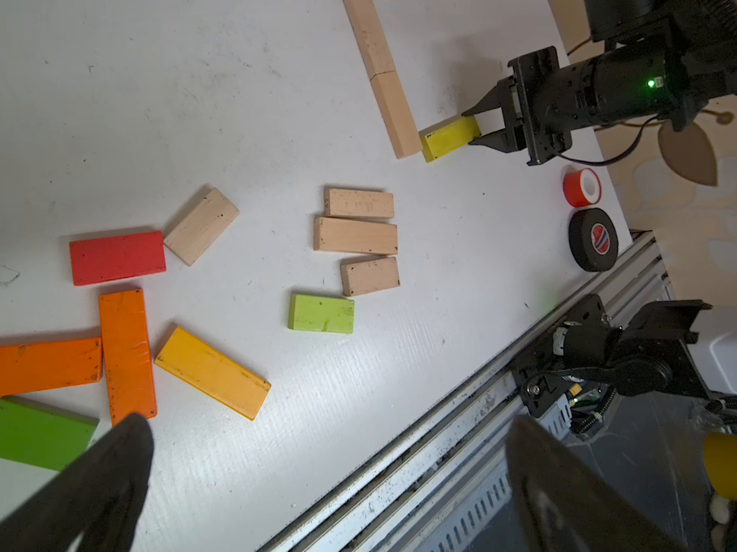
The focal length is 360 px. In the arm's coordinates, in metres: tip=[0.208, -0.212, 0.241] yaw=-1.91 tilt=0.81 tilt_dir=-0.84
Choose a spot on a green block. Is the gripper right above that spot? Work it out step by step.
Green block: pixel (30, 433)
Where the gripper would land: (209, 357)
Error right in the image ≈ -0.107 m
Error up in the image ≈ -0.039 m
Image right, in the arm's axes = (cos(yaw), sin(yaw)) = (cos(-1.91), sin(-1.91)) = (-0.333, -0.943)
Image up, in the arm's axes = (-sin(yaw), cos(yaw)) = (0.943, -0.333)
Move = error right × image right + error up × image up = -0.107 × (-0.333, -0.943) + (-0.039) × (0.943, -0.333) = (-0.001, 0.114) m
New position = tip + move = (0.208, -0.212) + (-0.001, 0.114) = (0.207, -0.098) m
Length of the move = √((-0.001)² + 0.114²) = 0.114 m
Lined up (within 0.02 m)? 0.114 ≥ 0.02, so no
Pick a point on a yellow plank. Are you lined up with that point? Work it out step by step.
Yellow plank: pixel (187, 357)
Where the gripper would land: (209, 357)
Error right in the image ≈ -0.016 m
Error up in the image ≈ 0.001 m
Image right, in the arm's axes = (cos(yaw), sin(yaw)) = (cos(-1.91), sin(-1.91)) = (-0.333, -0.943)
Image up, in the arm's axes = (-sin(yaw), cos(yaw)) = (0.943, -0.333)
Move = error right × image right + error up × image up = -0.016 × (-0.333, -0.943) + 0.001 × (0.943, -0.333) = (0.006, 0.015) m
New position = tip + move = (0.208, -0.212) + (0.006, 0.015) = (0.214, -0.197) m
Length of the move = √(0.006² + 0.015²) = 0.016 m
Lined up (within 0.02 m)? 0.016 < 0.02, so yes
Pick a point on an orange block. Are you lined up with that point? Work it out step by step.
Orange block: pixel (123, 308)
Where the gripper would land: (209, 357)
Error right in the image ≈ -0.062 m
Error up in the image ≈ 0.034 m
Image right, in the arm's axes = (cos(yaw), sin(yaw)) = (cos(-1.91), sin(-1.91)) = (-0.333, -0.943)
Image up, in the arm's axes = (-sin(yaw), cos(yaw)) = (0.943, -0.333)
Move = error right × image right + error up × image up = -0.062 × (-0.333, -0.943) + 0.034 × (0.943, -0.333) = (0.053, 0.047) m
New position = tip + move = (0.208, -0.212) + (0.053, 0.047) = (0.261, -0.165) m
Length of the move = √(0.053² + 0.047²) = 0.071 m
Lined up (within 0.02 m)? 0.071 ≥ 0.02, so no
